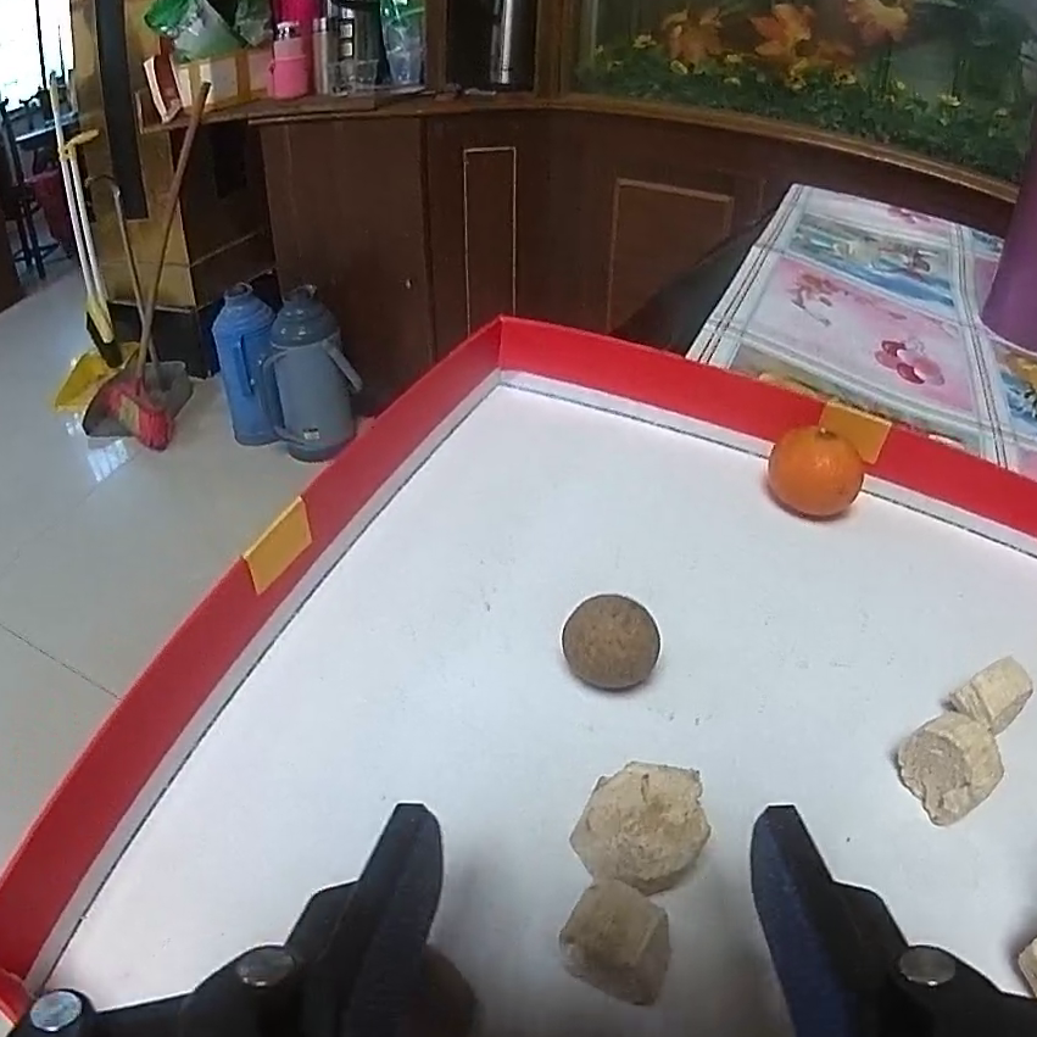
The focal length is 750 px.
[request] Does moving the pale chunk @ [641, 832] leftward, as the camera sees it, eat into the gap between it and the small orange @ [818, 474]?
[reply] No.
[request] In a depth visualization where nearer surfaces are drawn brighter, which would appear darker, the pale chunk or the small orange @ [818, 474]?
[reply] The small orange.
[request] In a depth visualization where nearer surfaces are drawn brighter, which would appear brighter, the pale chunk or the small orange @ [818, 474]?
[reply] The pale chunk.
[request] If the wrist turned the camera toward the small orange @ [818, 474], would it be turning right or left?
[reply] Right.
